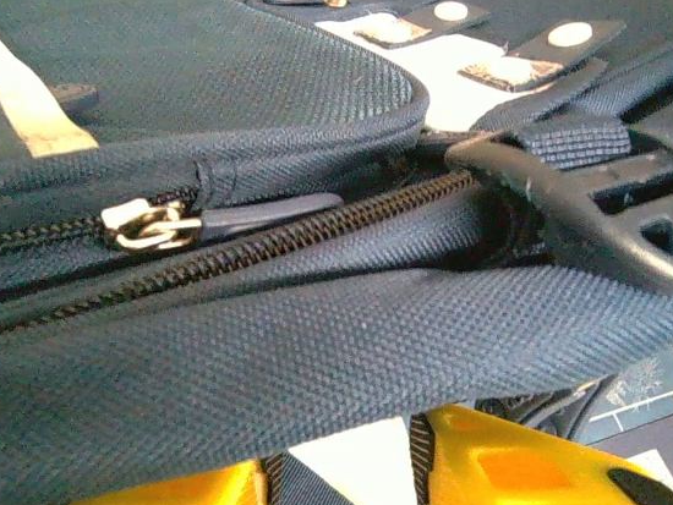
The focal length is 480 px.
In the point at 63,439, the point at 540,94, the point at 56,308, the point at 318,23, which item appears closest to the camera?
the point at 63,439

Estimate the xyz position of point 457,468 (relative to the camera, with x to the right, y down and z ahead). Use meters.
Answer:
(0.016, 0.030, 0.065)

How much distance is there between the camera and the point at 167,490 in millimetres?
60

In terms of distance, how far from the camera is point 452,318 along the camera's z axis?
65mm

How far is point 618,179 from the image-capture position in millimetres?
79

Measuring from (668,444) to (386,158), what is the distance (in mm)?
241

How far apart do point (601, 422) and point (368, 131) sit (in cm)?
21.2

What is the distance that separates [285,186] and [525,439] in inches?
2.66

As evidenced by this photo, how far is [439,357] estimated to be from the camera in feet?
0.206

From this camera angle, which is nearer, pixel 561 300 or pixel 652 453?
pixel 561 300

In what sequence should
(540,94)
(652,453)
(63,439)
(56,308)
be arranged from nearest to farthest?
1. (63,439)
2. (56,308)
3. (540,94)
4. (652,453)

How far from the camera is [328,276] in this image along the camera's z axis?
0.078 meters

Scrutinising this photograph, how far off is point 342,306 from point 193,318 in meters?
0.020

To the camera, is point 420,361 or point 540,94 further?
point 540,94

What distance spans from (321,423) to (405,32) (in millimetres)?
178

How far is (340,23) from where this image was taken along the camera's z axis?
205 mm

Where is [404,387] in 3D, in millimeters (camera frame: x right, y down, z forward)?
(9, 17, 61)

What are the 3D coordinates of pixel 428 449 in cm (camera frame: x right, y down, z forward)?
(1.6, 3.3, 8.1)

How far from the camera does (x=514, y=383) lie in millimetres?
64

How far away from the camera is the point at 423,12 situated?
0.689 ft

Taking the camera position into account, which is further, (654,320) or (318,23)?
(318,23)

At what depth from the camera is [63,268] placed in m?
0.086

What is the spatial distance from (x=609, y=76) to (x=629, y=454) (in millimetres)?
185
